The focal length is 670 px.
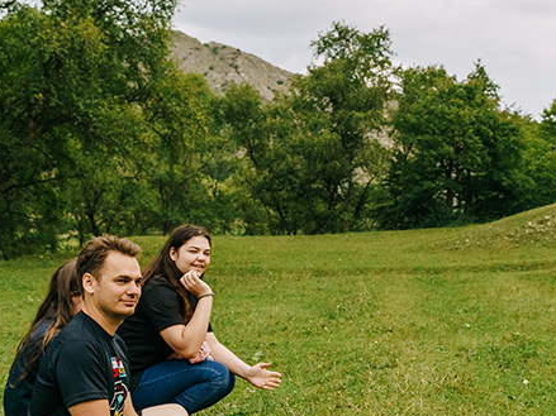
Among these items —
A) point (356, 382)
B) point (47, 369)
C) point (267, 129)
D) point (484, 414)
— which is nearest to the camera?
point (47, 369)

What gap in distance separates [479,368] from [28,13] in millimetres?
25786

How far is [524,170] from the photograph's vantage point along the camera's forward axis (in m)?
53.8

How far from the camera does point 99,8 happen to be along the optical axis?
100ft

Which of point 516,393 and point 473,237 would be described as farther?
point 473,237

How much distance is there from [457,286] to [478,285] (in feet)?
2.00

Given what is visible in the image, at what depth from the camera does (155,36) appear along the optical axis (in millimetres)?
30726

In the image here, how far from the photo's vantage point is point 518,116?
5803 centimetres

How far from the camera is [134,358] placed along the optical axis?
6.75m

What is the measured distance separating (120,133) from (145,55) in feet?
12.1

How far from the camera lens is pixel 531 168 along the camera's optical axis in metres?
54.6

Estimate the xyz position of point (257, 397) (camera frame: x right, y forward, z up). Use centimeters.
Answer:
(-22, 841, -236)

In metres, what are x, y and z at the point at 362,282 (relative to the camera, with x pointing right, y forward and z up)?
(2.65, 20.45, -2.31)

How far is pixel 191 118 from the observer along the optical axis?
3103 cm

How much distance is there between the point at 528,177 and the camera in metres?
53.5

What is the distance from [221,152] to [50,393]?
61.2 metres

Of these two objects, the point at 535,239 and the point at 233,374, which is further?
the point at 535,239

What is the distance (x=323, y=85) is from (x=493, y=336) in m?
46.9

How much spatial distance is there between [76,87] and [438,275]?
1611 centimetres

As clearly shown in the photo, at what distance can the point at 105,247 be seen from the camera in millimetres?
5002

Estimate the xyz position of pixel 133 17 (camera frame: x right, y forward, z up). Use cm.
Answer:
(-584, 3063, 808)

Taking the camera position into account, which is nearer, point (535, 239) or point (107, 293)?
point (107, 293)

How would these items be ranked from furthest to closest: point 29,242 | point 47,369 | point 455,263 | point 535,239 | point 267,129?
point 267,129, point 29,242, point 535,239, point 455,263, point 47,369
